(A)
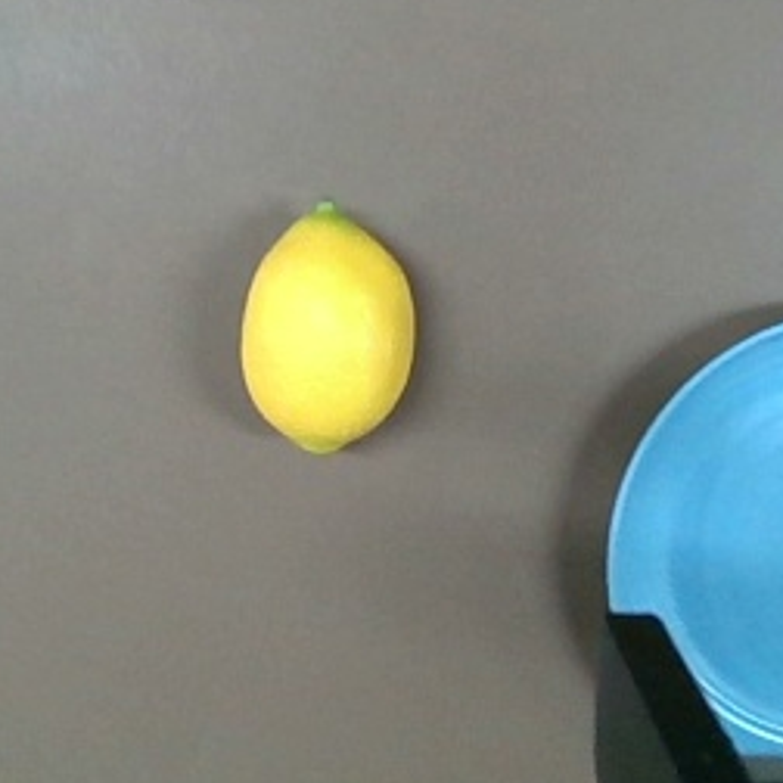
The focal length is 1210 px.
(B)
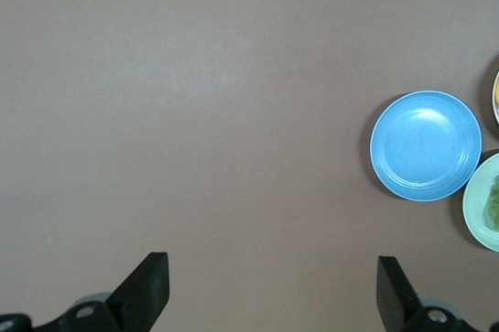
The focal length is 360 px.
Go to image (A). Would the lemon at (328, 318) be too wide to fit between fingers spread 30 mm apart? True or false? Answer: true
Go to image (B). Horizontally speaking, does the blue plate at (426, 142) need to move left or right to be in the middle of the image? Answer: left
